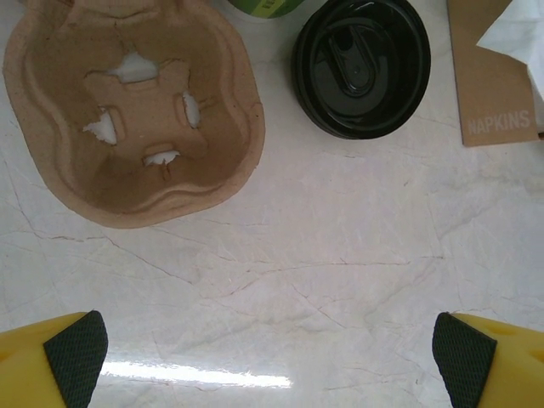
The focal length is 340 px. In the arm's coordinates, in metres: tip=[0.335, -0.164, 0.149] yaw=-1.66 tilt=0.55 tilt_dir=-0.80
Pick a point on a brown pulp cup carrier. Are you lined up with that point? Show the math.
Brown pulp cup carrier: pixel (137, 111)
Going straight down, the gripper lands at: (192, 252)
Error right in the picture ≈ -0.031 m
Error up in the picture ≈ 0.086 m
Picture right, in the arm's axes = (cos(yaw), sin(yaw)) = (cos(-1.66), sin(-1.66)) = (-0.089, -0.996)
Picture up, in the arm's axes = (-sin(yaw), cos(yaw)) = (0.996, -0.089)
Move = error right × picture right + error up × picture up = -0.031 × (-0.089, -0.996) + 0.086 × (0.996, -0.089) = (0.088, 0.023) m
New position = tip + move = (0.335, -0.164) + (0.088, 0.023) = (0.423, -0.141) m
Length of the move = √(0.088² + 0.023²) = 0.091 m
Lined up (within 0.02 m)? 0.091 ≥ 0.02, so no
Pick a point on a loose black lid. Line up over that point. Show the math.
Loose black lid: pixel (361, 69)
Going straight down, the gripper lands at: (192, 252)
Error right in the picture ≈ 0.109 m
Error up in the picture ≈ 0.119 m
Picture right, in the arm's axes = (cos(yaw), sin(yaw)) = (cos(-1.66), sin(-1.66)) = (-0.089, -0.996)
Picture up, in the arm's axes = (-sin(yaw), cos(yaw)) = (0.996, -0.089)
Move = error right × picture right + error up × picture up = 0.109 × (-0.089, -0.996) + 0.119 × (0.996, -0.089) = (0.109, -0.119) m
New position = tip + move = (0.335, -0.164) + (0.109, -0.119) = (0.444, -0.283) m
Length of the move = √(0.109² + (-0.119)²) = 0.161 m
Lined up before the move (within 0.02 m)? 0.161 ≥ 0.02, so no
